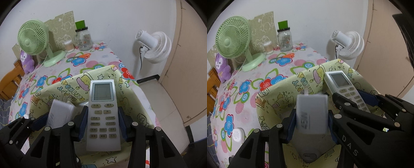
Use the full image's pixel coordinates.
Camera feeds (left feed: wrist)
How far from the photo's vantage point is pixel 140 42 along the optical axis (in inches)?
18.57

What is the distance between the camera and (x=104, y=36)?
0.528m

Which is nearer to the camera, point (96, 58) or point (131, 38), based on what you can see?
point (96, 58)

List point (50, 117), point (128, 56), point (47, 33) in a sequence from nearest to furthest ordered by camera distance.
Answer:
point (50, 117)
point (47, 33)
point (128, 56)

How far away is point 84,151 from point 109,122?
0.102 metres

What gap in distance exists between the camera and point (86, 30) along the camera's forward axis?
14.08 inches

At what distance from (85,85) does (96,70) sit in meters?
0.036

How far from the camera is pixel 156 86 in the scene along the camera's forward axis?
1.068m

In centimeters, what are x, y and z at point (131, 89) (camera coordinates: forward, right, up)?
(11.5, 4.2, -0.7)

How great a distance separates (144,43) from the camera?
467 millimetres

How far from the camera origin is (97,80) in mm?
146

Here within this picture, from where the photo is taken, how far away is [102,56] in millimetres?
371

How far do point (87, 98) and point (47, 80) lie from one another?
0.853ft

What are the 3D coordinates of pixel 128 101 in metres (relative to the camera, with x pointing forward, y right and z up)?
(0.118, 0.038, -0.028)

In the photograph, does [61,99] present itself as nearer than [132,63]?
Yes

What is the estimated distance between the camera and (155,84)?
1.100 m

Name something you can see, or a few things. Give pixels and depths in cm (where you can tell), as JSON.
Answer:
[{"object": "beige door", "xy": [188, 64]}, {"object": "white pedestal fan", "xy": [154, 47], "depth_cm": 45.0}, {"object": "white air-conditioner remote control", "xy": [103, 113], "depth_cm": 10.4}]

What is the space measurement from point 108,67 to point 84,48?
1.117ft
